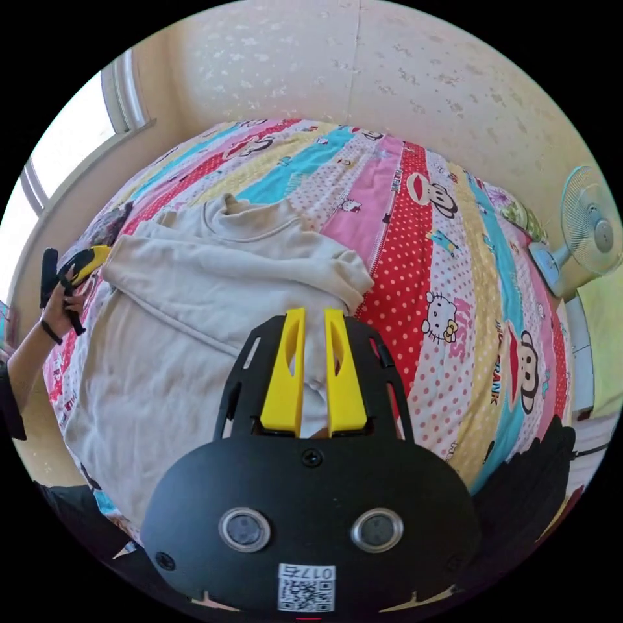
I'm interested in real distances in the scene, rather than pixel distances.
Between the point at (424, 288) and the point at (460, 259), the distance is 5.0 inches.
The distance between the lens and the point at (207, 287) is 8.0 inches.
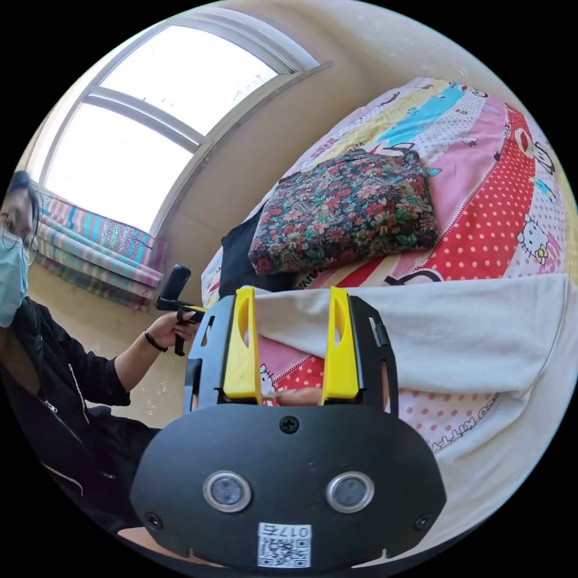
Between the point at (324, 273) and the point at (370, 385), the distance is 9.2 inches.
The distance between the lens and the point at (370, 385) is 2.4 inches.
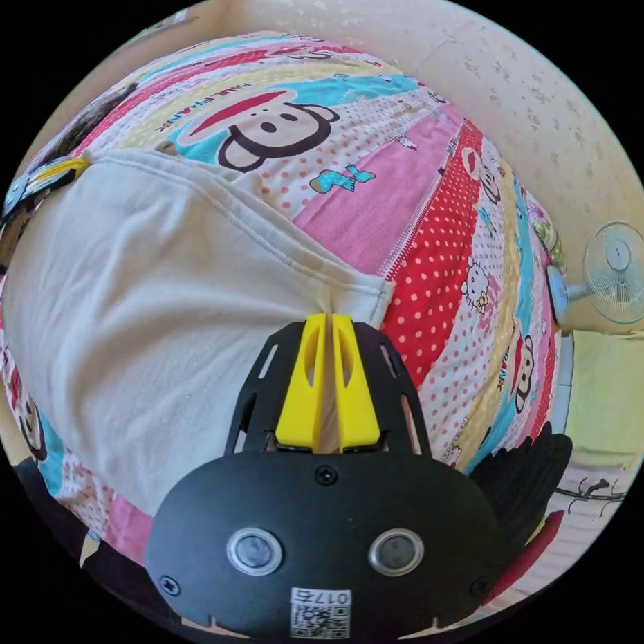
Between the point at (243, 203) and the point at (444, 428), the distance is 11.1 inches.
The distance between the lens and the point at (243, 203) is 4.9 inches.
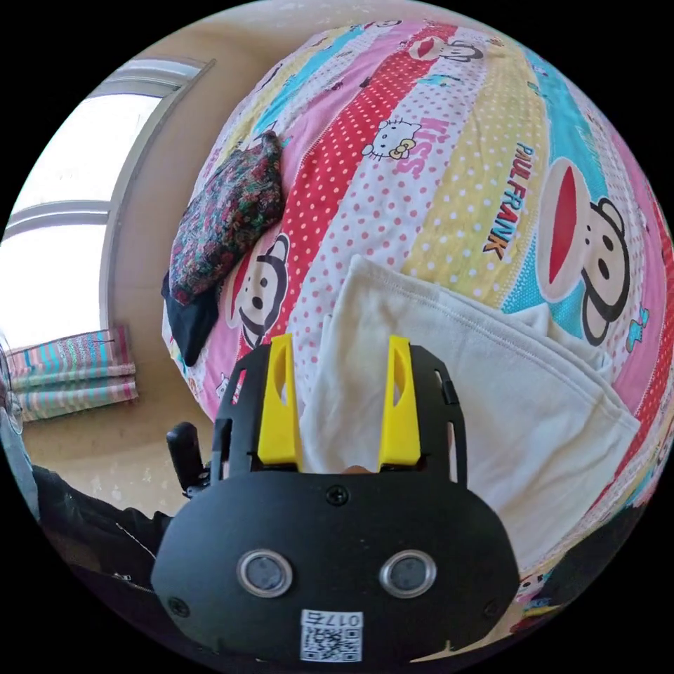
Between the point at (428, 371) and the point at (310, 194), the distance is 9.5 inches.
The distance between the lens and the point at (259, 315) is 10.8 inches.
